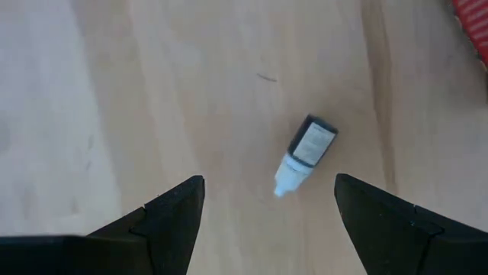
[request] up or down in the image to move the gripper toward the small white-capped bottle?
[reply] up
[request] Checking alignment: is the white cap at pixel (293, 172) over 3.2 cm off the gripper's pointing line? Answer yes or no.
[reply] no
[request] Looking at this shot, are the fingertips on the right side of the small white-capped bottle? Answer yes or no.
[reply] no
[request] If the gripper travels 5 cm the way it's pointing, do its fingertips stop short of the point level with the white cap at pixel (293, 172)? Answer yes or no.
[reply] no
